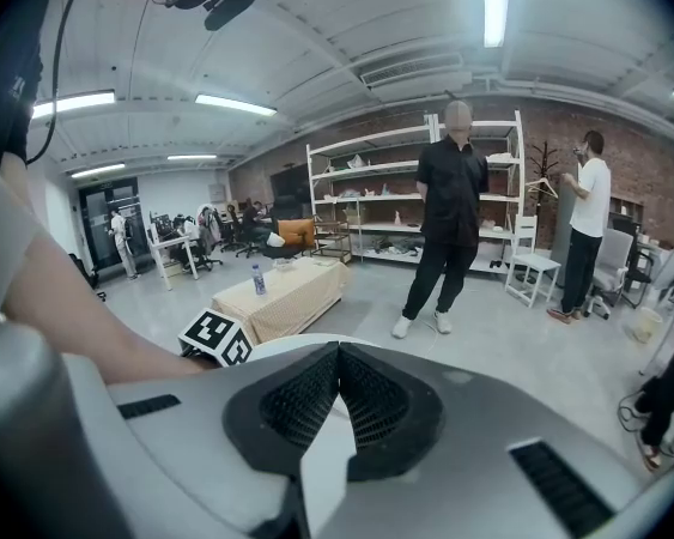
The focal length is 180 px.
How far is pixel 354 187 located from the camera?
3123mm

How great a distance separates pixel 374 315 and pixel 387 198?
157.7 centimetres

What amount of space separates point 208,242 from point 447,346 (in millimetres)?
4143

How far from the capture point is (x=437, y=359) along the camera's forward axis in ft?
3.478

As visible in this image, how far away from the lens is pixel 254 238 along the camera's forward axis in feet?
13.581

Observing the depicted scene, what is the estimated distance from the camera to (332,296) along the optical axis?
5.409 ft

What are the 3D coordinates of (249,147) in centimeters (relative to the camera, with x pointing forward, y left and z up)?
(440.8, 260.1, 354.6)

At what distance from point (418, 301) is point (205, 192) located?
7.084m

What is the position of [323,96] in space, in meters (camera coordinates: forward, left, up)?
(2.223, 0.229, 2.792)

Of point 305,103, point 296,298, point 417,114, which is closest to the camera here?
point 296,298

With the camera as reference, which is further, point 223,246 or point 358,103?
point 223,246

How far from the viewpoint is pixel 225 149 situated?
4.023 metres

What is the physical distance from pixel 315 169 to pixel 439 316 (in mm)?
3412

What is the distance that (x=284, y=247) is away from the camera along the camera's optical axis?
2472 mm

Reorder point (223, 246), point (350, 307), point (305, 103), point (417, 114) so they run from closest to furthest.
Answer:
point (350, 307), point (417, 114), point (305, 103), point (223, 246)

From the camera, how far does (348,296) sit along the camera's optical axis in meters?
1.952

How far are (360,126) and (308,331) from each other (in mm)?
3298

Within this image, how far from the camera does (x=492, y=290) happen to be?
5.471 ft

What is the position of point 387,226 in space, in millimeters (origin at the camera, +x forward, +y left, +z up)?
(2419, -698, 588)

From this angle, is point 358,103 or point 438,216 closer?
point 438,216

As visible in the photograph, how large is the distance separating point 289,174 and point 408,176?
2.304 metres

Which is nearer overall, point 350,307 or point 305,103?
point 350,307

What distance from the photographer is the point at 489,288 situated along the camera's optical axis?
172.0cm
